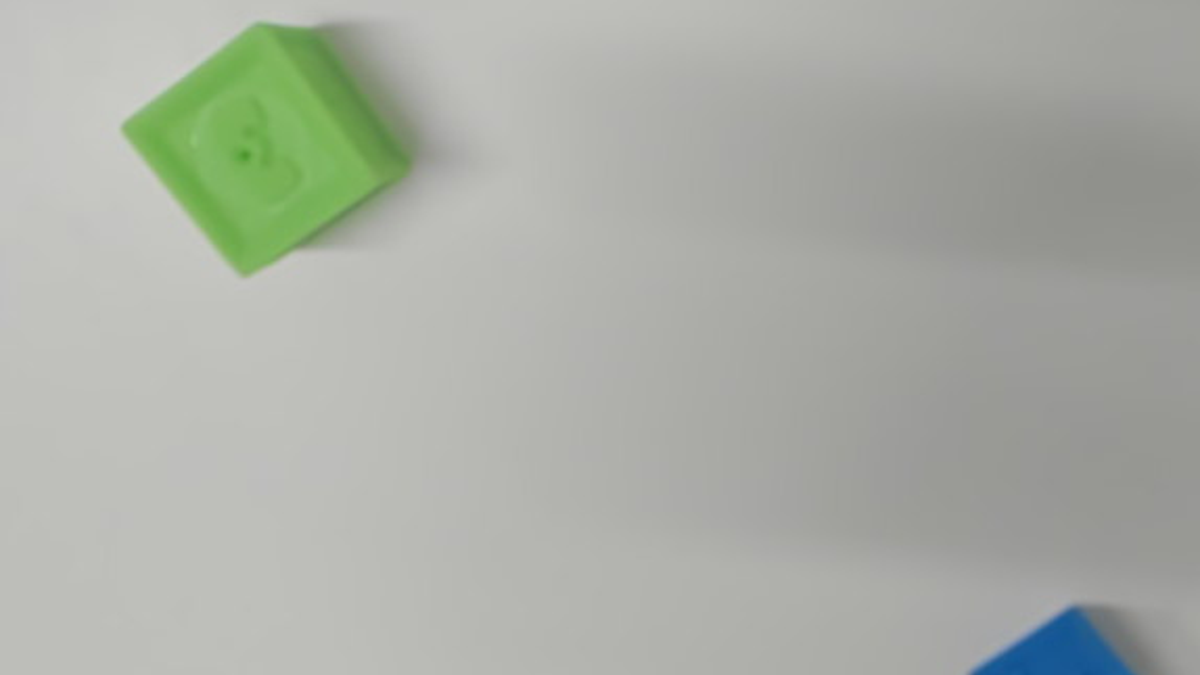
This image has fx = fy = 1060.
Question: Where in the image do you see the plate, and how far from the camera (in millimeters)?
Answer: The camera can't see the plate from here.

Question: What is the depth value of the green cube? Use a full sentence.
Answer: Along the camera's viewing axis, the green cube is 324 millimeters out.

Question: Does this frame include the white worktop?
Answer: Yes.

